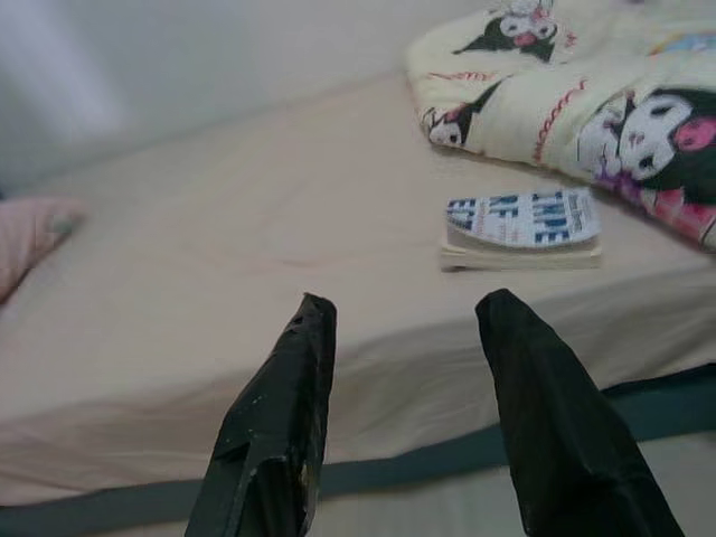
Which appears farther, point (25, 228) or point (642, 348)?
point (25, 228)

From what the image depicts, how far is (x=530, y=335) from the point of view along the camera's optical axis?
0.08 metres

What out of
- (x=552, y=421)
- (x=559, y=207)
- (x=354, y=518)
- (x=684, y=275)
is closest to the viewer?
(x=552, y=421)

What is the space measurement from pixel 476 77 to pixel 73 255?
36.25 inches

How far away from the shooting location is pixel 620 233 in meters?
0.58

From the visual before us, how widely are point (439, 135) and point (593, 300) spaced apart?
39.7 centimetres

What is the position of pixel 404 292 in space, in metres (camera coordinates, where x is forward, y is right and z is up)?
(0.628, 0.058, -0.031)

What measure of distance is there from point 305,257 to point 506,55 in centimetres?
59.7

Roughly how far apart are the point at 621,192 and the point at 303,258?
46.5 cm

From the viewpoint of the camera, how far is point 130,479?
0.78 m

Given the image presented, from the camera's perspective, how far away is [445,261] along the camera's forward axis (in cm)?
63.4

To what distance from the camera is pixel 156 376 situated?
2.180 ft

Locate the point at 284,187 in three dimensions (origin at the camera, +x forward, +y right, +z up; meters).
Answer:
(0.915, -0.154, 0.164)

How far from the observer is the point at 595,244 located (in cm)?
56.8

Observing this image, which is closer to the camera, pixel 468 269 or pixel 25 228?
pixel 468 269

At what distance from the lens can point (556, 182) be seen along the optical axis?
0.68 meters

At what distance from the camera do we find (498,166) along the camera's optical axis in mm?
757

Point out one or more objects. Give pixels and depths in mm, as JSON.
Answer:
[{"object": "booklet", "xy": [525, 227], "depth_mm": 623}]
